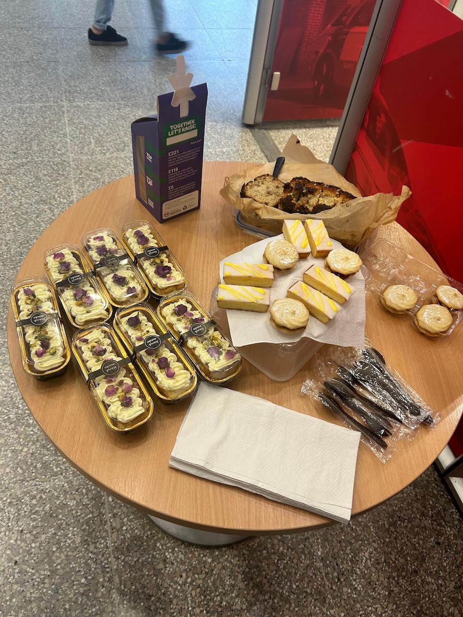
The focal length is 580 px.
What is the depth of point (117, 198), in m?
0.871
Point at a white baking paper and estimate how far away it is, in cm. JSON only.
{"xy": [314, 329], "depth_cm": 67.8}
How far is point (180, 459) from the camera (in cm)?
60.7
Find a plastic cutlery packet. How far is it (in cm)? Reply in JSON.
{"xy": [368, 397], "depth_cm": 67.6}
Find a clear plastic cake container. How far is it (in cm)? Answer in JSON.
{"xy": [270, 353], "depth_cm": 69.1}
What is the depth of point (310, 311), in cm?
68.7
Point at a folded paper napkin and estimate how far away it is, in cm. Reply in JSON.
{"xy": [269, 451], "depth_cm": 61.9}
